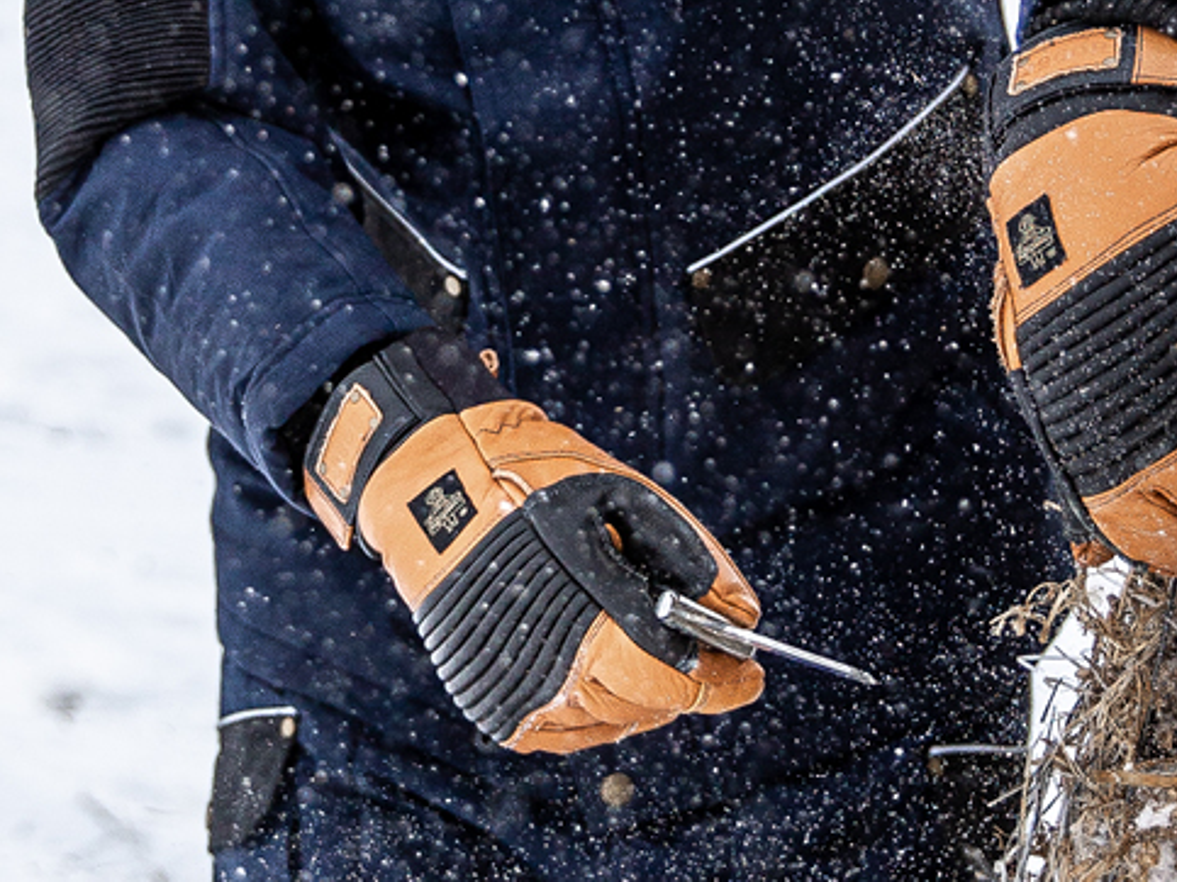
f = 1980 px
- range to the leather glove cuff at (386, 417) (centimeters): 90
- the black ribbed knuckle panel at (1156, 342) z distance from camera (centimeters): 69
